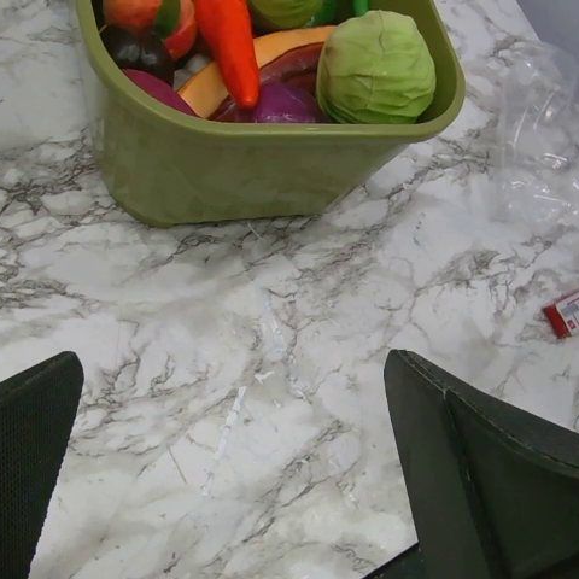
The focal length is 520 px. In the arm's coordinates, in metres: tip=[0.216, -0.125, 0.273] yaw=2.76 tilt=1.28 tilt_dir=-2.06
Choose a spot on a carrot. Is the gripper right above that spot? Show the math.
Carrot: at (233, 66)
Spot straight below the gripper: (123, 449)
Error right in the image ~ 0.037 m
Error up in the image ~ 0.244 m
Image right, in the arm's axes = (cos(yaw), sin(yaw)) = (cos(2.76), sin(2.76)) = (-0.928, 0.372)
Image up, in the arm's axes = (-sin(yaw), cos(yaw)) = (-0.372, -0.928)
Move = error right * image right + error up * image up = 0.037 * (-0.928, 0.372) + 0.244 * (-0.372, -0.928) = (-0.125, -0.213) m
Goal = tip + move = (0.216, -0.125) + (-0.125, -0.213) = (0.091, -0.338) m
Distance to move = sqrt((-0.125)**2 + (-0.213)**2) = 0.247 m
Lined up (within 0.02 m)? 0.247 >= 0.02, so no
